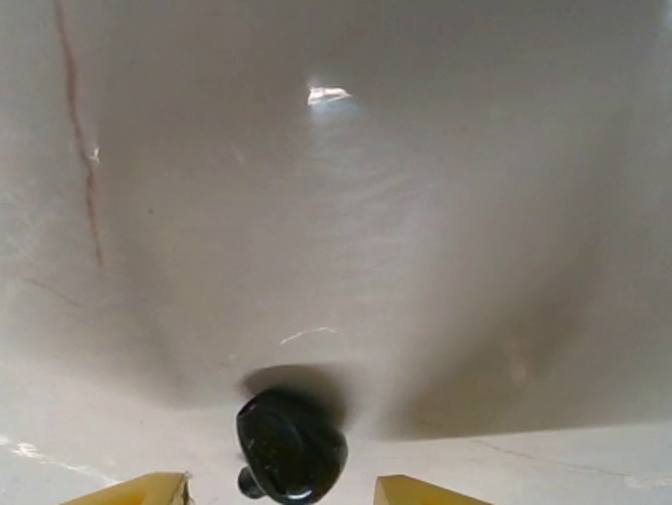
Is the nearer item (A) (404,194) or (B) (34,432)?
(A) (404,194)

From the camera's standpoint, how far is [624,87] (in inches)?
2.04

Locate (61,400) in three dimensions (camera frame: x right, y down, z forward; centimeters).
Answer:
(-4.6, 2.5, 10.0)

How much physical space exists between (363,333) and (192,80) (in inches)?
1.52

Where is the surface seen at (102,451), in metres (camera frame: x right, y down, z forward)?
(-0.044, 0.038, 0.114)

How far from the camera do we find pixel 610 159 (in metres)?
0.057

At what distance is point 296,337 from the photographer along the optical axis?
0.081 meters

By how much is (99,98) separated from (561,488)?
9.5 cm

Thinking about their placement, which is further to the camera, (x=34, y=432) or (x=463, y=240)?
(x=34, y=432)

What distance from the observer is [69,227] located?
0.068 meters

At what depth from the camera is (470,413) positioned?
0.299 ft

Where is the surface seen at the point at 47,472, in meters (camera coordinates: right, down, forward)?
(-0.061, 0.046, 0.125)

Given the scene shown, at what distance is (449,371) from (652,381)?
0.97 inches

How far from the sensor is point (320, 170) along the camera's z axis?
0.197 ft

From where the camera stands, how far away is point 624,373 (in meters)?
0.081

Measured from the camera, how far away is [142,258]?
7.1cm

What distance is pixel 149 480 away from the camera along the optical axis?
0.082 m

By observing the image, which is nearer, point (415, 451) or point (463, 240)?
point (463, 240)

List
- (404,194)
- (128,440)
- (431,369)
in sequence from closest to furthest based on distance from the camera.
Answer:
(404,194) < (431,369) < (128,440)

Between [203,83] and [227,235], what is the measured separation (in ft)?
0.061

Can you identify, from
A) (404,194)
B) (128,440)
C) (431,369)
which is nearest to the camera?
(404,194)

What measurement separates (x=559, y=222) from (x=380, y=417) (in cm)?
4.4

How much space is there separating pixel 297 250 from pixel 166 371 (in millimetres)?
35
